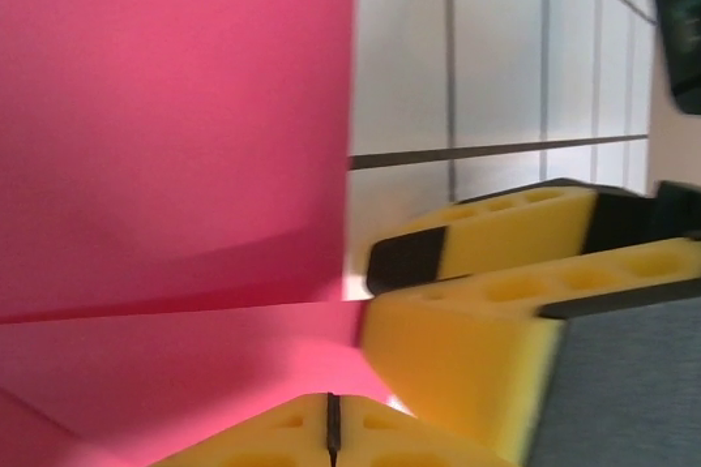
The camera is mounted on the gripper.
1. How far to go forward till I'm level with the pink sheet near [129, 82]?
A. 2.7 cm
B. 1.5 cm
A. 2.7 cm
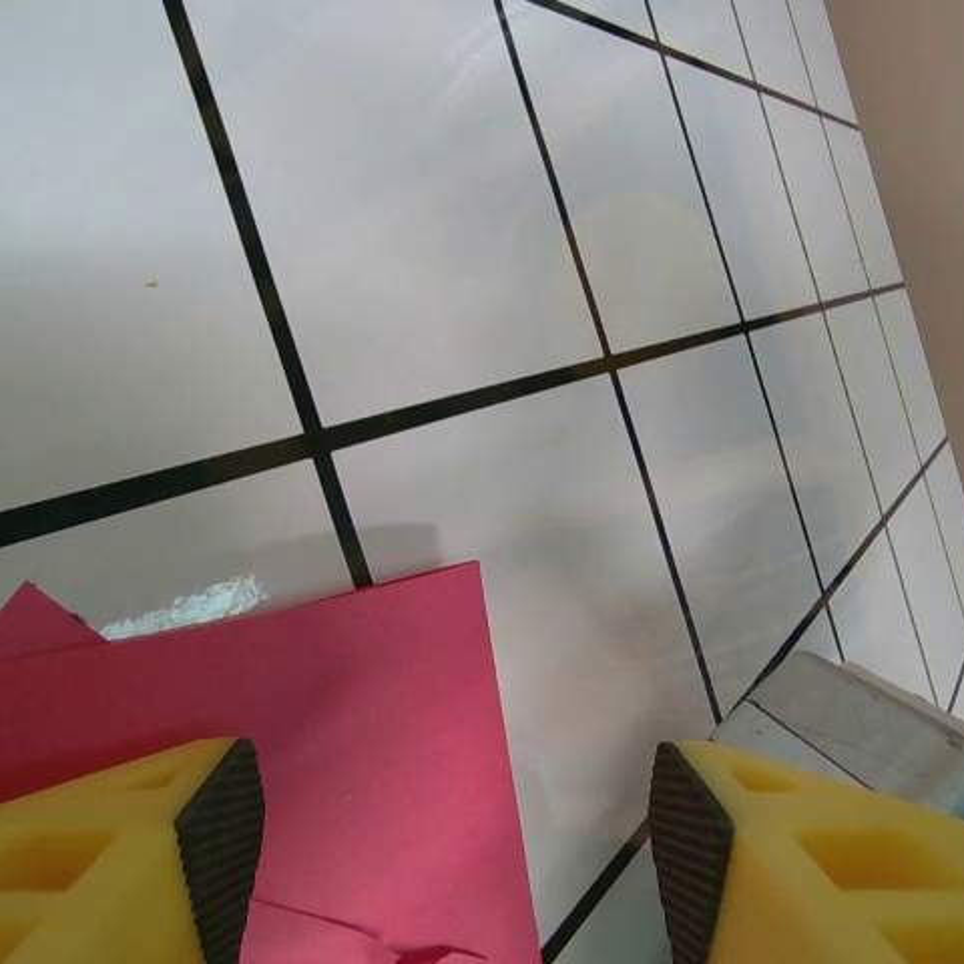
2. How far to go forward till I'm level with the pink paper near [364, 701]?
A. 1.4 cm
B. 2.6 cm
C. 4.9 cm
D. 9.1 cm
B. 2.6 cm
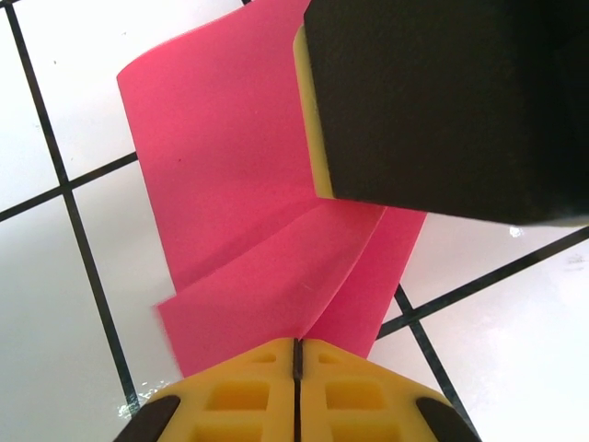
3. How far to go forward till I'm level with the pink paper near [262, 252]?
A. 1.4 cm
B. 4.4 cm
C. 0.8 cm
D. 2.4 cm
B. 4.4 cm
